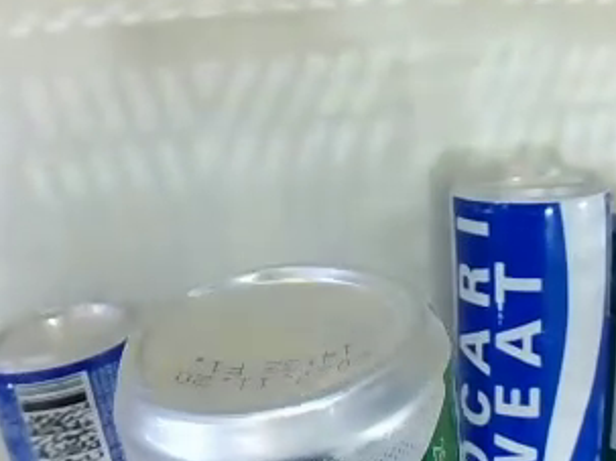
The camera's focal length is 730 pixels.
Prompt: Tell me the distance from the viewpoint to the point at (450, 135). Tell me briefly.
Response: Close to 243mm.

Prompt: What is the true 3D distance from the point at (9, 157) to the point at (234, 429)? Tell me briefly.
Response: 175mm

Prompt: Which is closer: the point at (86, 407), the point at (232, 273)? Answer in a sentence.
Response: I'd say the point at (86, 407).

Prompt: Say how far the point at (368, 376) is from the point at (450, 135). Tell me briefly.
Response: Looks like 164mm.

